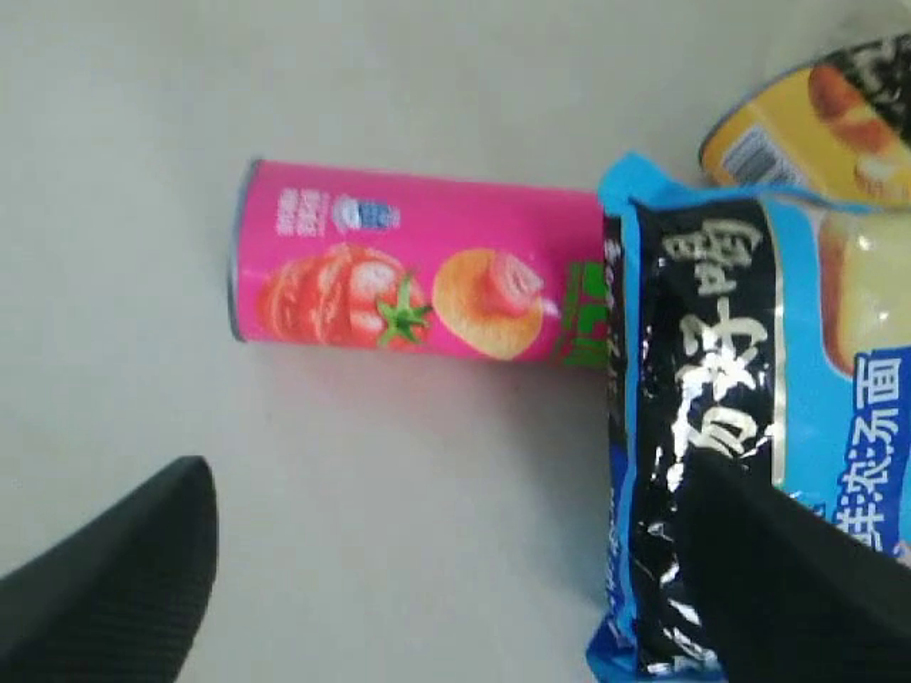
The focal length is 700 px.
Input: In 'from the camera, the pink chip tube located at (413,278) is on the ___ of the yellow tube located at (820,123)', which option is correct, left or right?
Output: left
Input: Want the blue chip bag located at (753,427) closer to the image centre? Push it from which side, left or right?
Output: right
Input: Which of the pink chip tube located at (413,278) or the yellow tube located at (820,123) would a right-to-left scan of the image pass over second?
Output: the pink chip tube
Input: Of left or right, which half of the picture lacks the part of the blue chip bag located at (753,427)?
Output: left
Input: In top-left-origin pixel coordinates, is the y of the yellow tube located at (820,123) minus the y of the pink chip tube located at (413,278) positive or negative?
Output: negative
